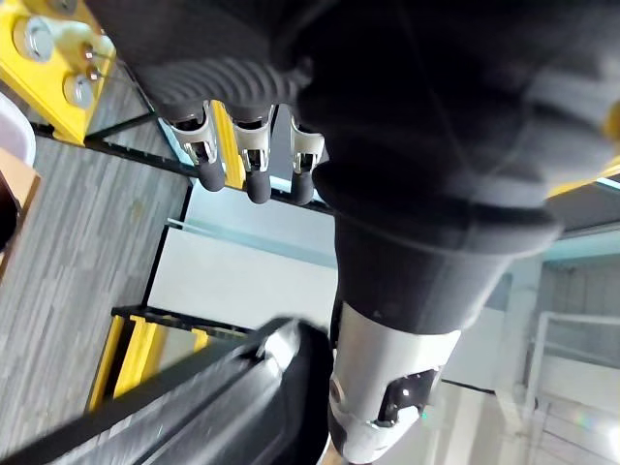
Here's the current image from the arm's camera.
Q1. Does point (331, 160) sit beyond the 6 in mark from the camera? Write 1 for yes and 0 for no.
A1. 0

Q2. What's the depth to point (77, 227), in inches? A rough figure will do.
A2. 48 in

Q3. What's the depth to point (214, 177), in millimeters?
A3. 180 mm

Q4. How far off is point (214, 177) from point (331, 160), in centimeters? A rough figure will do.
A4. 13 cm

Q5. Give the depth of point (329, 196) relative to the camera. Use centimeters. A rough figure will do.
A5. 7 cm

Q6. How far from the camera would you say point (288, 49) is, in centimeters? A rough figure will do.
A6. 6 cm

